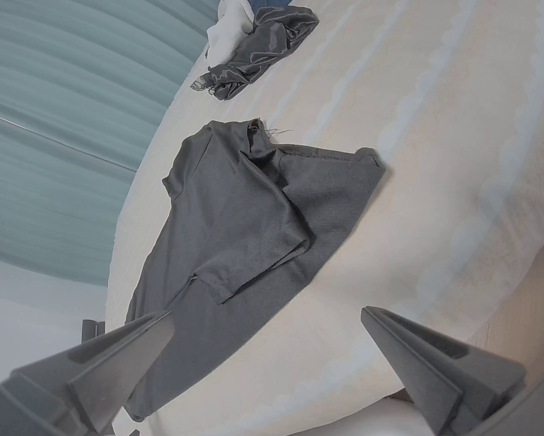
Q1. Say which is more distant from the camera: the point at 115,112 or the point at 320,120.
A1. The point at 115,112.

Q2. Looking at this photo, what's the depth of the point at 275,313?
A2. Roughly 6.4 in.

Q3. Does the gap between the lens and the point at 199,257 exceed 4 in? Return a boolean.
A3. True

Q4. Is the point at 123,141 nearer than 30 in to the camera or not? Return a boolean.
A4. False

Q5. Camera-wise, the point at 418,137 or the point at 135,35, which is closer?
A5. The point at 418,137.

